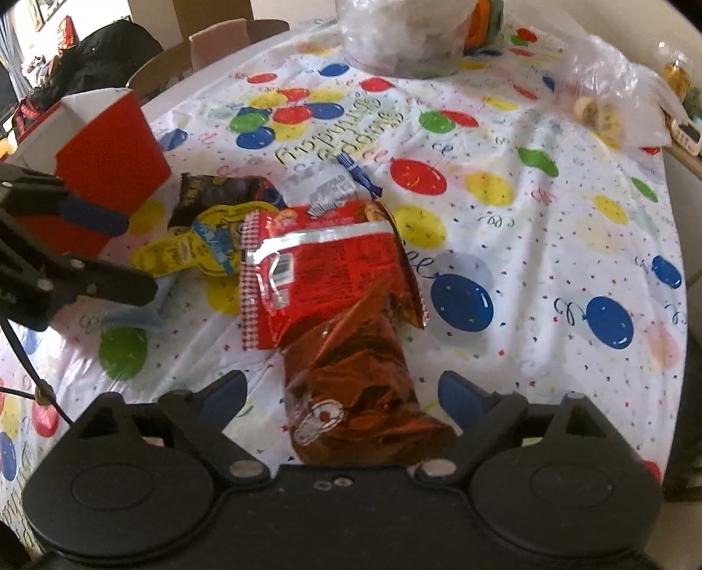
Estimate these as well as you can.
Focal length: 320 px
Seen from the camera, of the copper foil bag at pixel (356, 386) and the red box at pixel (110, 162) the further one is the red box.
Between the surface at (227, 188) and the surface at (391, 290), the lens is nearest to the surface at (391, 290).
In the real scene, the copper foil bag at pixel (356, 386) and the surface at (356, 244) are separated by 9 centimeters, point to point.
